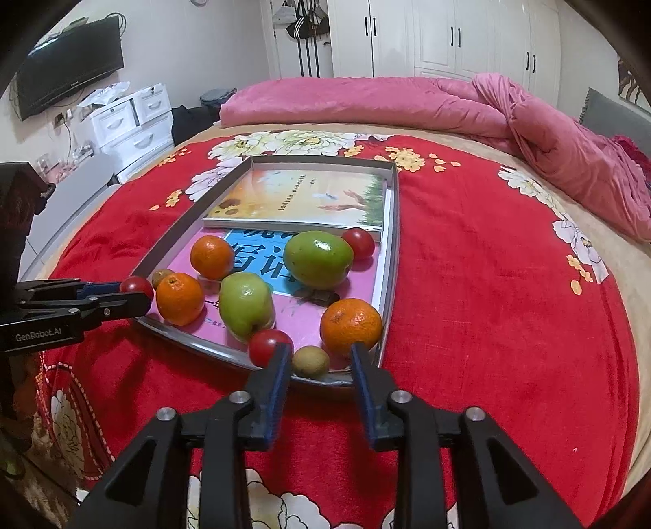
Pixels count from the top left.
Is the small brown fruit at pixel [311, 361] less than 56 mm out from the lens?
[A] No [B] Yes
A
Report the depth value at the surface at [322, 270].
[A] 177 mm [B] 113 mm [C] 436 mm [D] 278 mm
A
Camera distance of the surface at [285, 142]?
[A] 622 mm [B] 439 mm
B
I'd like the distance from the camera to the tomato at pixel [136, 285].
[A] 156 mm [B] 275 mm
A
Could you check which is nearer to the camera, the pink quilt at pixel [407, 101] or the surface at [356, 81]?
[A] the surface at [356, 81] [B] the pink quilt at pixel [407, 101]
B
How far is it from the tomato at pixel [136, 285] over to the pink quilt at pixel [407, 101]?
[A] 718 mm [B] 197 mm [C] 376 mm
A
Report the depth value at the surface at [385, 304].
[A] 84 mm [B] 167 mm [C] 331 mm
B
